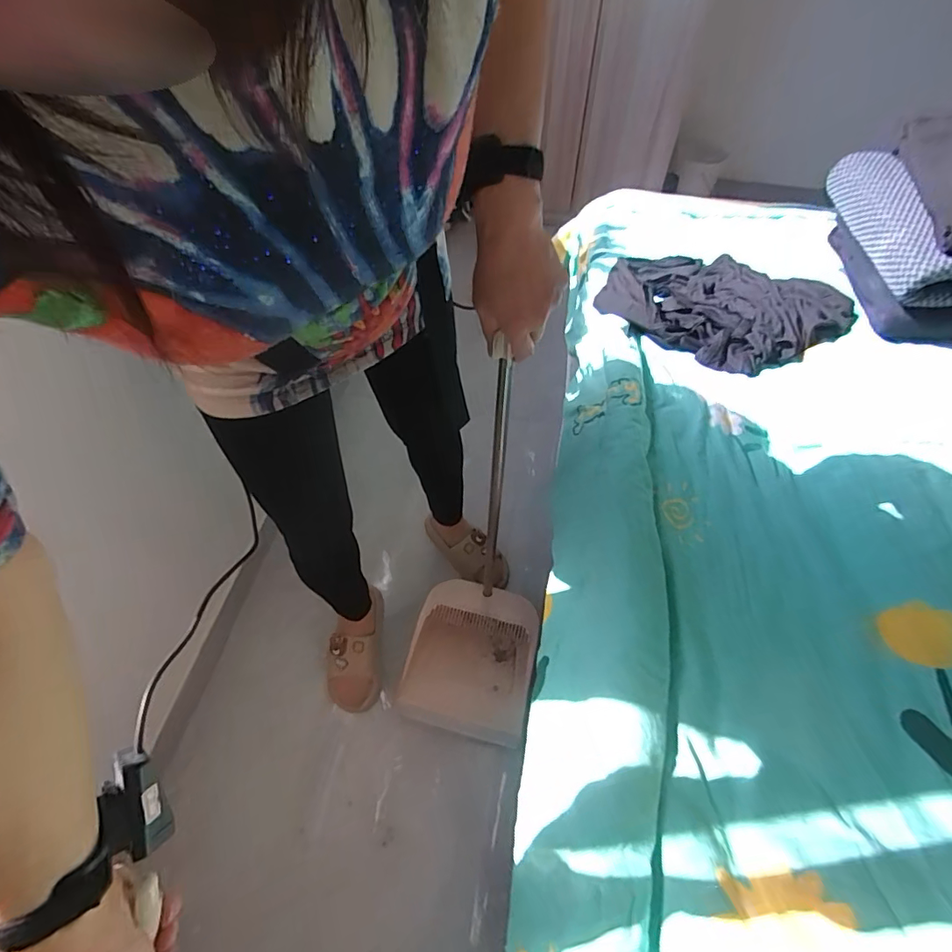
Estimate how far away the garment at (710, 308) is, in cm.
91.7
